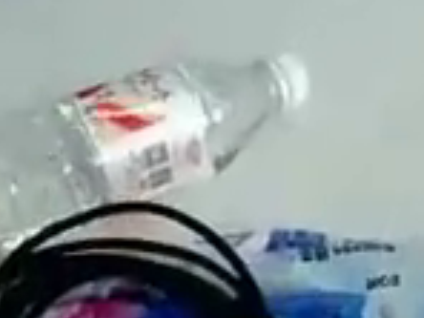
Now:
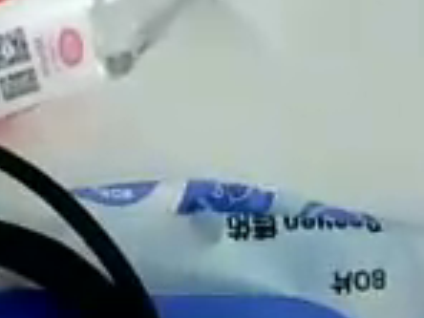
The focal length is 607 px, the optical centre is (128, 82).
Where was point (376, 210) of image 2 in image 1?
[392, 239]
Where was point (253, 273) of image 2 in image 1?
[318, 281]
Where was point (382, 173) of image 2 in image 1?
[395, 220]
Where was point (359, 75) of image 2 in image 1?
[378, 160]
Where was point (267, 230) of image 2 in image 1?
[323, 255]
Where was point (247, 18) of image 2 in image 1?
[304, 124]
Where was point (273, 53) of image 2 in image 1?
[320, 150]
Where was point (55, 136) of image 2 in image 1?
hidden
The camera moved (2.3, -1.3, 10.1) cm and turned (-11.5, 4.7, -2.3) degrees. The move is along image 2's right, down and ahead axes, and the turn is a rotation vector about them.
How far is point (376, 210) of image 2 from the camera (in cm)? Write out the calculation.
Same point in image 1: (392, 239)
Lens distortion: too large to triangulate
Depth ≈ 16.3 cm
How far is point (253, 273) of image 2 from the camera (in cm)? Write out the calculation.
Same point in image 1: (318, 281)
Lens distortion: too large to triangulate
Depth ≈ 14.8 cm
